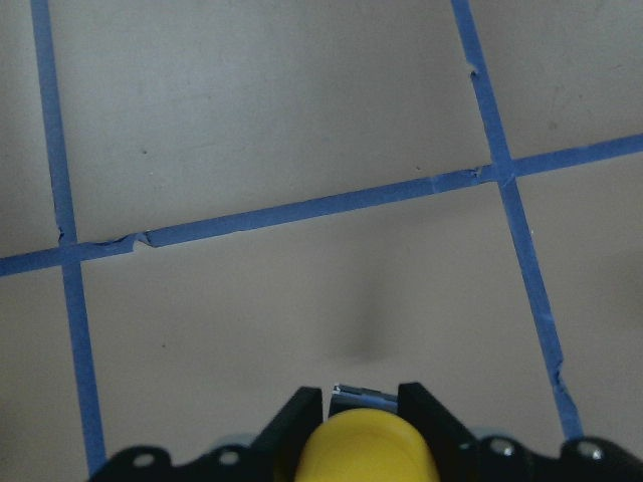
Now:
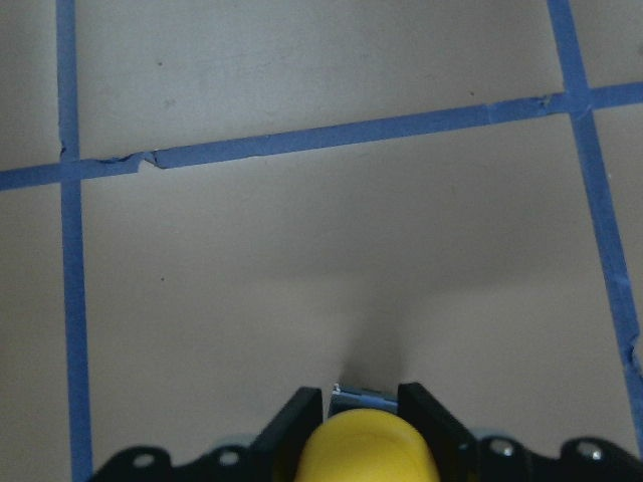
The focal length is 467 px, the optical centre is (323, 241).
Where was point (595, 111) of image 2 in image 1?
[517, 179]
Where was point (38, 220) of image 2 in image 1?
[43, 301]
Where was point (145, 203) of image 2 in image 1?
[142, 279]
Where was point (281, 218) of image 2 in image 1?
[265, 284]
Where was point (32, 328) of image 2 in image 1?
[47, 400]
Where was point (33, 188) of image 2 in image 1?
[36, 272]
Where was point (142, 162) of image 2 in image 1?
[136, 242]
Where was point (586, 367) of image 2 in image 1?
[523, 390]
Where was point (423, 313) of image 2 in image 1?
[391, 357]
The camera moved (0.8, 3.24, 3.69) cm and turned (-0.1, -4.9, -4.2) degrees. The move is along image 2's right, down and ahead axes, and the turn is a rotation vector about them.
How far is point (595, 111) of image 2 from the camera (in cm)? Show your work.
Match in image 1: (517, 179)
Lens distortion: small
With the camera's turn undone = (517, 179) rotated by (0.1, 4.9, 4.2) degrees = (570, 192)
Shift in y = 192 − 111 = 81 px
Pixels from centre = 192 − 241 = -49 px
Depth = (focal length × move down − pixels from centre × move ahead) / shift = (467 × 3.24 − (-49) × 3.69) / 81 = (1513.08 − (-180.81)) / 81 = 1693.89 / 81 = 20.9 cm
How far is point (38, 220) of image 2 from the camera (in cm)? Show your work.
Match in image 1: (43, 301)
Lens distortion: small
With the camera's turn undone = (43, 301) rotated by (0.1, 4.9, 4.2) degrees = (91, 279)
Shift in y = 279 − 220 = 59 px
Pixels from centre = 279 − 241 = 38 px
Depth = (focal length × move down − pixels from centre × move ahead) / shift = (467 × 3.24 − 38 × 3.69) / 59 = (1513.08 − 140.22) / 59 = 1372.86 / 59 = 23.3 cm
